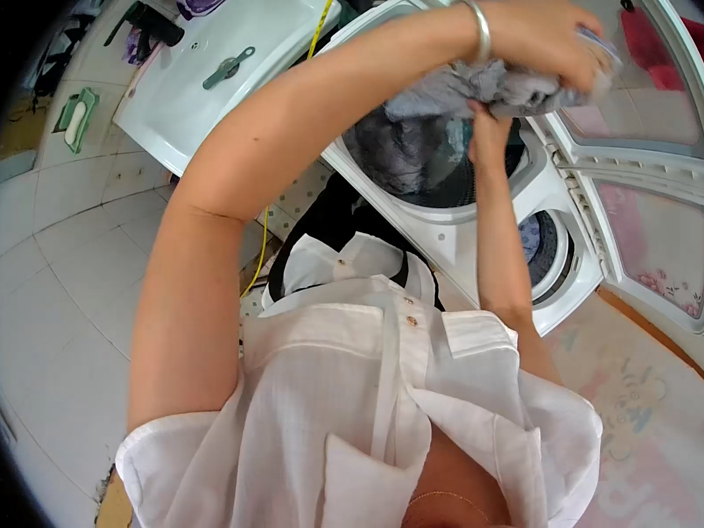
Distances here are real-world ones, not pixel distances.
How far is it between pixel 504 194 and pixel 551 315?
418 mm

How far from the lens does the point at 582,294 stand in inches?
19.48

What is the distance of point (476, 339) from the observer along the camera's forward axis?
0.217 metres

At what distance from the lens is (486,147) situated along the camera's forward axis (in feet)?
1.011

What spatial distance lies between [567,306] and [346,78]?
0.697m

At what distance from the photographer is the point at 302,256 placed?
16.65 inches

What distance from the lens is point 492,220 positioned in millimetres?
329

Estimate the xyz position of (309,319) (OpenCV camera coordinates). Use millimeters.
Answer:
(-31, 39, 189)

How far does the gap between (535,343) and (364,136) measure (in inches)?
28.98

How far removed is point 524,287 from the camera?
0.316 metres

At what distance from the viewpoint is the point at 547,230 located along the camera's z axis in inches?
25.08

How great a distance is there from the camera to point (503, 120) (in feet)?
0.960

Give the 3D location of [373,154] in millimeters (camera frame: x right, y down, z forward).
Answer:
(59, -345, 798)

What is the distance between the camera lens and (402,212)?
473mm

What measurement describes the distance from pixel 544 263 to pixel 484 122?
0.558 meters

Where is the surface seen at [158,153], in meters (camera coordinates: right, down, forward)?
(-0.450, -0.253, 0.461)

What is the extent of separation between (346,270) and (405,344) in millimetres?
192
